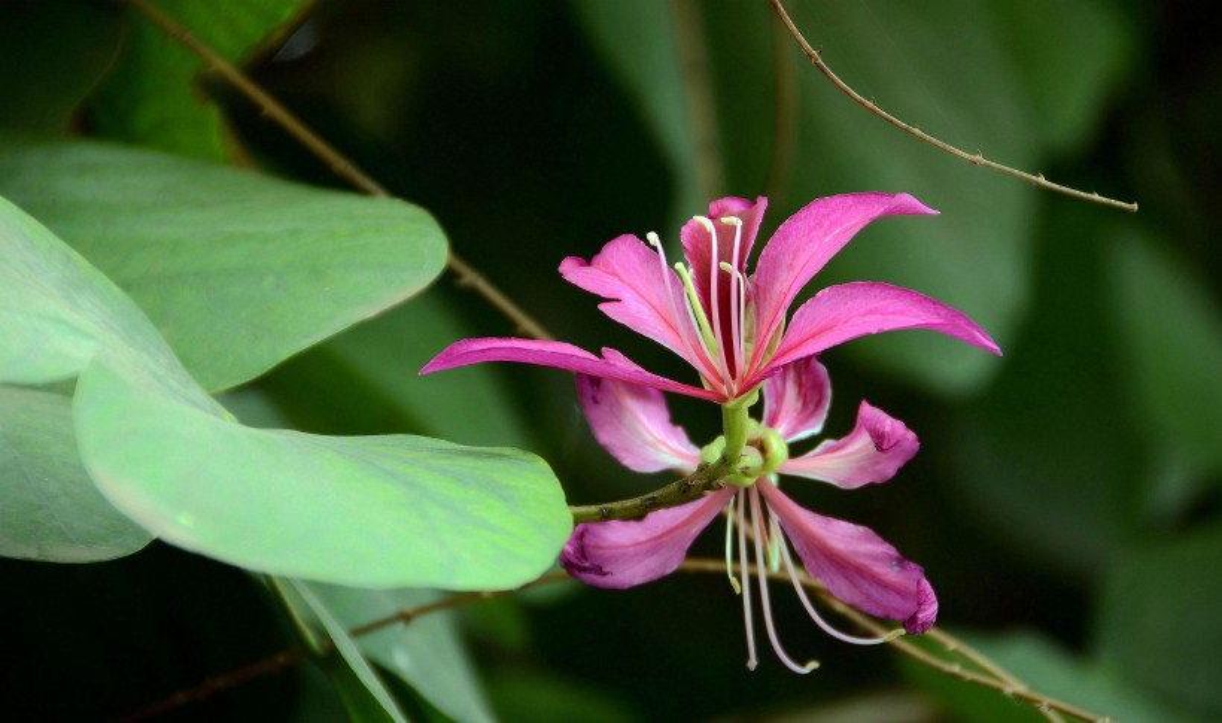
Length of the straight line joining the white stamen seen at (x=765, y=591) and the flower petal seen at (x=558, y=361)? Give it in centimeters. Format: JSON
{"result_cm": 5.7}

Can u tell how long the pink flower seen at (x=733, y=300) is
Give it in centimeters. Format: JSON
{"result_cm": 9.3}

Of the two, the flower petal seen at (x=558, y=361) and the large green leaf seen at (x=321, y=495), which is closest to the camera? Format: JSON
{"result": "large green leaf"}

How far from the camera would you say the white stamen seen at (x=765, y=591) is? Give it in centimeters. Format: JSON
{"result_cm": 36.6}

